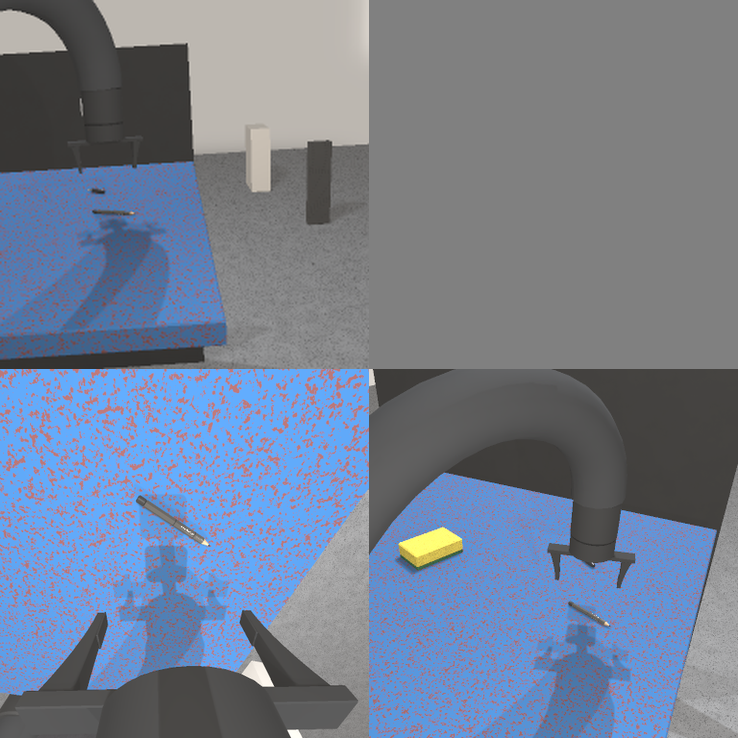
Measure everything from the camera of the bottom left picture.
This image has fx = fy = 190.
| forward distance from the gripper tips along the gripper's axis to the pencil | 3.2 inches. |
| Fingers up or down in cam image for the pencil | Up. |
